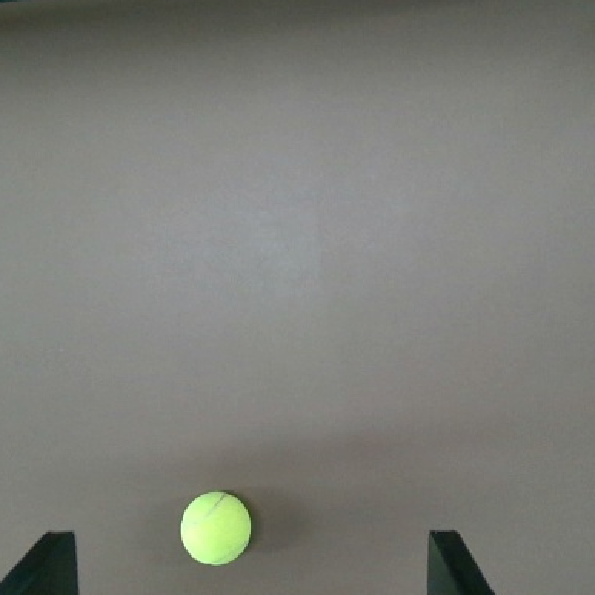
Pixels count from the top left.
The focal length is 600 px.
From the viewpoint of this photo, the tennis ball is 55.5 centimeters away.
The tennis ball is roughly 6.3 centimeters across.
